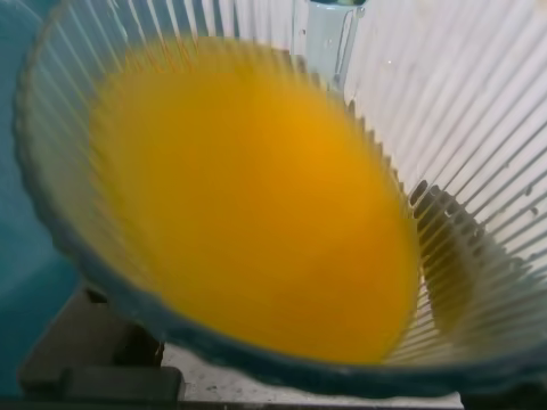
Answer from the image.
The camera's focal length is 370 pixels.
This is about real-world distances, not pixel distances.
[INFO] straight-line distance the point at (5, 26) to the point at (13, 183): 88 mm
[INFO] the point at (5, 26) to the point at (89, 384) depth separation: 136 mm
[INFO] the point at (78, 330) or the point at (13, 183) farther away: the point at (13, 183)
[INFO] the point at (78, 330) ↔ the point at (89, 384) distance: 15 mm
